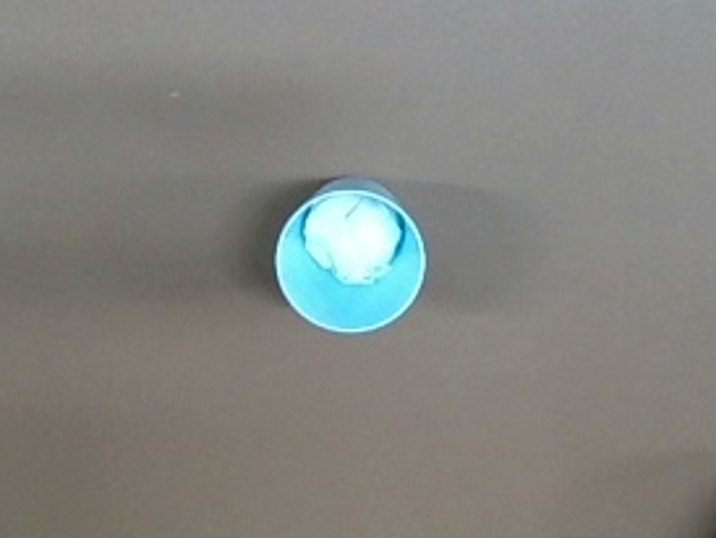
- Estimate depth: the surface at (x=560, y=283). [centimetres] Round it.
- 61 cm.
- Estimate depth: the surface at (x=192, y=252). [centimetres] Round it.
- 61 cm.
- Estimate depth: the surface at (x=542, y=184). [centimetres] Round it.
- 59 cm.
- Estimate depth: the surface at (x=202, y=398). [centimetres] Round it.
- 64 cm.
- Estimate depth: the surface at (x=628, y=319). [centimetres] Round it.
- 61 cm.
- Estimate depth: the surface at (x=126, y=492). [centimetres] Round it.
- 66 cm.
